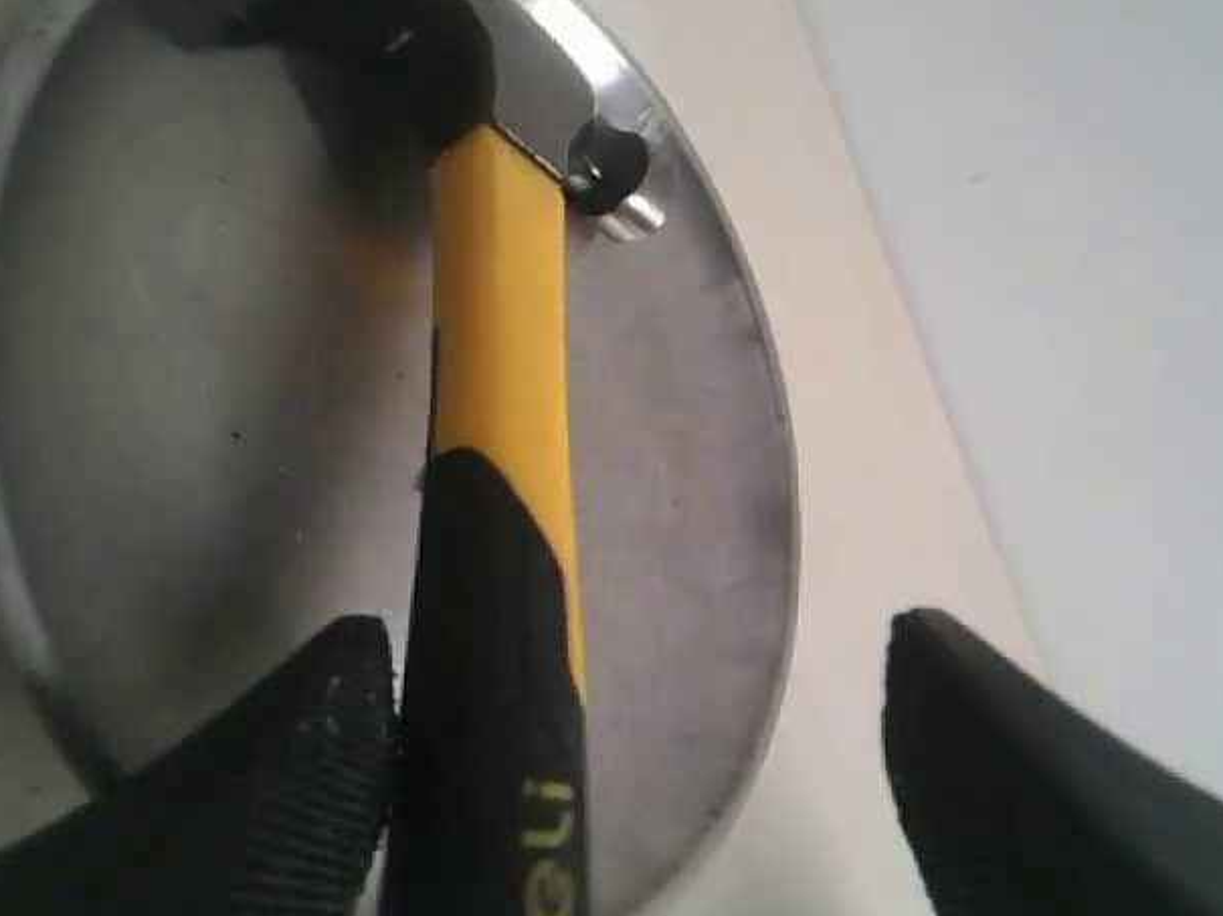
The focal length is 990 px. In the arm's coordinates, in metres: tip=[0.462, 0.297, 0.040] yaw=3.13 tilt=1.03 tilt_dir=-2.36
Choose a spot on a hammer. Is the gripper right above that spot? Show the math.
Hammer: pixel (439, 41)
Going straight down, the gripper lands at: (644, 689)
Error right in the picture ≈ -0.003 m
Error up in the picture ≈ 0.111 m
Picture right, in the arm's axes = (cos(yaw), sin(yaw)) = (cos(3.13), sin(3.13)) = (-1.000, 0.012)
Picture up, in the arm's axes = (-sin(yaw), cos(yaw)) = (-0.012, -1.000)
Move = error right * picture right + error up * picture up = -0.003 * (-1.000, 0.012) + 0.111 * (-0.012, -1.000) = (0.002, -0.111) m
Target = tip + move = (0.462, 0.297) + (0.002, -0.111) = (0.464, 0.186) m
Distance to move = sqrt(0.002^2 + (-0.111)^2) = 0.111 m
Lined up (within 0.02 m)? 0.111 >= 0.02, so no
